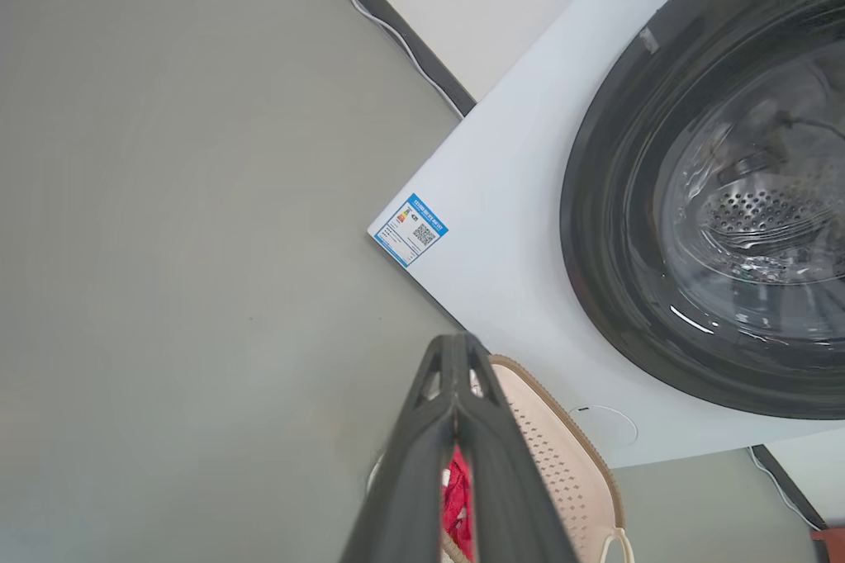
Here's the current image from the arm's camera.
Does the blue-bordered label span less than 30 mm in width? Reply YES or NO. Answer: NO
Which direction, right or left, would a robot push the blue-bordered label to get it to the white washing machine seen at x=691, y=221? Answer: Right
